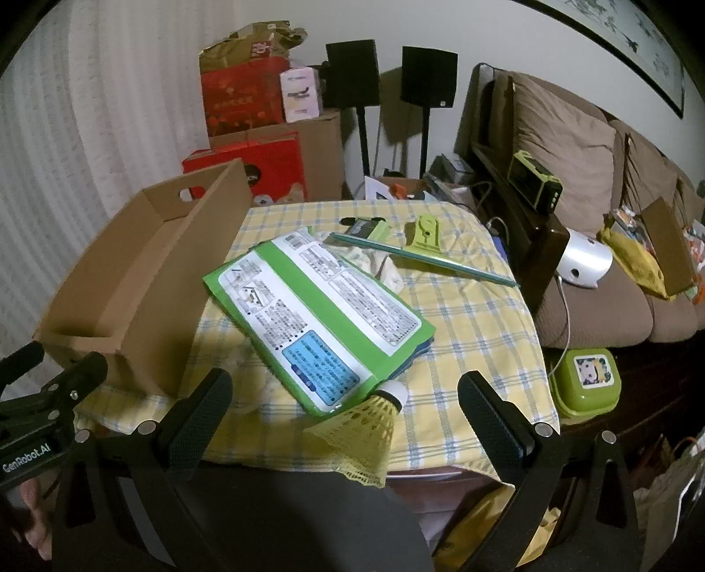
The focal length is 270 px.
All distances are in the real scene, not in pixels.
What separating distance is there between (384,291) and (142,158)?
0.56 m

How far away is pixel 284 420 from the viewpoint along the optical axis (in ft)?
0.65

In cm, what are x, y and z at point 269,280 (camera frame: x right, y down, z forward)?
(-7.0, -1.0, 24.4)

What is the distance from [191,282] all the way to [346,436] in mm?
219

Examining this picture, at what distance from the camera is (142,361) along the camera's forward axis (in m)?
0.17

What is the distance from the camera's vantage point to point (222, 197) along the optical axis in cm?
32.9

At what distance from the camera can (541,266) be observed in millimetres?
447

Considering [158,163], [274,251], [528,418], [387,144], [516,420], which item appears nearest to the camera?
[516,420]

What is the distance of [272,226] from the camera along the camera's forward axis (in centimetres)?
39.5

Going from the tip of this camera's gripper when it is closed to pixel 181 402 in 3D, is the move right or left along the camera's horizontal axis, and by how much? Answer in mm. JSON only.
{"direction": "left", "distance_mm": 56}

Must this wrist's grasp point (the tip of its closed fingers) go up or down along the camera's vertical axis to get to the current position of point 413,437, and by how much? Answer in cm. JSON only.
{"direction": "down", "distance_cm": 7.6}

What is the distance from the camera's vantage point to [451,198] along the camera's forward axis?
0.68 metres

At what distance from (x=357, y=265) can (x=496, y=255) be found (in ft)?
0.67

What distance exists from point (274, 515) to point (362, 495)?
68mm

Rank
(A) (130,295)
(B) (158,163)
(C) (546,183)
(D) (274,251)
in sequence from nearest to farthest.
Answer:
(D) (274,251), (A) (130,295), (C) (546,183), (B) (158,163)

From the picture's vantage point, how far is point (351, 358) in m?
0.21

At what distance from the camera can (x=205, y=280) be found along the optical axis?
247 millimetres

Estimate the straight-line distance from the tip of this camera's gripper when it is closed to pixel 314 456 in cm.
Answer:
10.3

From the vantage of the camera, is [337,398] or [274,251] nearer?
[337,398]

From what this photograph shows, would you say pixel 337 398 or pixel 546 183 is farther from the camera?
pixel 546 183

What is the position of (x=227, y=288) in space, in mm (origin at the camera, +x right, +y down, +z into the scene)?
(-112, -2, 240)

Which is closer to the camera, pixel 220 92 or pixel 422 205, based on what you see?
pixel 422 205

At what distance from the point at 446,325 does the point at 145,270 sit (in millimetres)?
438

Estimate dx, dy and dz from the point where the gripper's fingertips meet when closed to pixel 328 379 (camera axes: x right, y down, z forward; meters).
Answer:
(-0.015, 0.032, 0.072)

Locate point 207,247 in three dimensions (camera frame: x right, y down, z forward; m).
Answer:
(-0.166, -0.053, 0.292)

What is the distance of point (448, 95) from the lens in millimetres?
685

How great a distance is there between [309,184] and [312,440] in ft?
2.31
